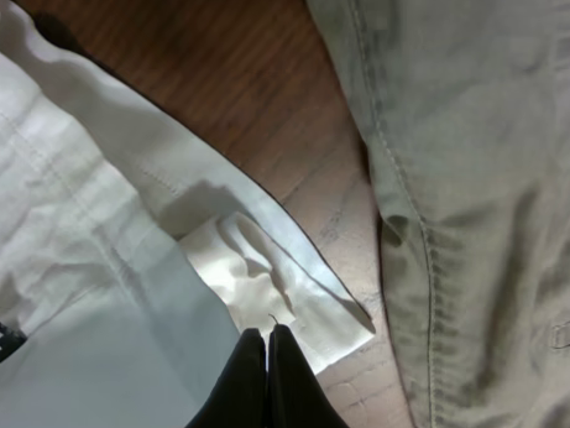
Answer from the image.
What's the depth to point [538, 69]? About 107 millimetres.
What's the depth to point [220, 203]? About 162 millimetres.
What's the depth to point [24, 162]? About 150 millimetres.
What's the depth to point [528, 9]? About 101 millimetres.
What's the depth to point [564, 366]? About 182 millimetres.
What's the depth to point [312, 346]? About 190 millimetres.
